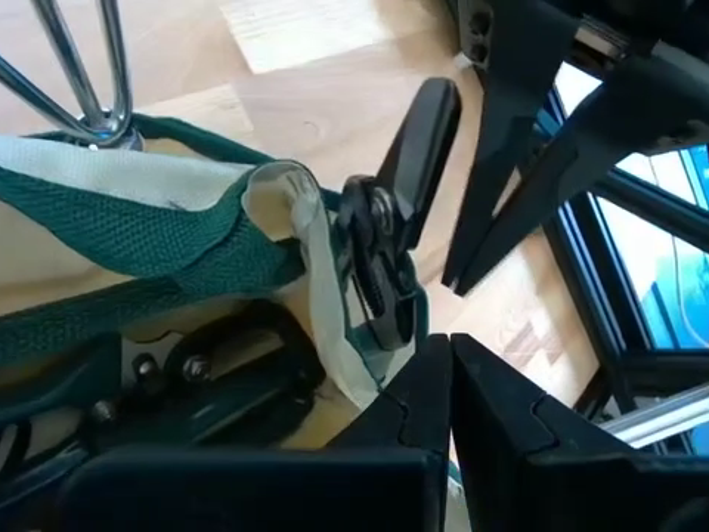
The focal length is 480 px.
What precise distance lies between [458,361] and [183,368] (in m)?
0.16

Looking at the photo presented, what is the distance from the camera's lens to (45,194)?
120 mm

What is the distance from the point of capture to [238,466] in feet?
0.12

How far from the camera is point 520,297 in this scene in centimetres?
37.4

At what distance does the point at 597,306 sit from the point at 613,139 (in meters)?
0.32

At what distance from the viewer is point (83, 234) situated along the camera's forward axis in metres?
0.12

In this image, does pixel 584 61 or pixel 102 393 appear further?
pixel 102 393

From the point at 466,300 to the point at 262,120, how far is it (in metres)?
0.18

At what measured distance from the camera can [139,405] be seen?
8.15 inches

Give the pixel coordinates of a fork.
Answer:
(77,68)

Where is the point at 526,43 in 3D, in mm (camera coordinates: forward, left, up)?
(119, -44, 57)

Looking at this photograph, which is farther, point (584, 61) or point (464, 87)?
point (464, 87)

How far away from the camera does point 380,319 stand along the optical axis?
0.13 metres

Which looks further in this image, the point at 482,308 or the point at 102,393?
the point at 482,308

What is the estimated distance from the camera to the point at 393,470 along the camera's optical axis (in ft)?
0.11

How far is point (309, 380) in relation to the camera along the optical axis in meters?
0.23

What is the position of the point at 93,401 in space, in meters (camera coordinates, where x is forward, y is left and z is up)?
(0.197, 0.102, -0.053)

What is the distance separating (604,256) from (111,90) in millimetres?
393
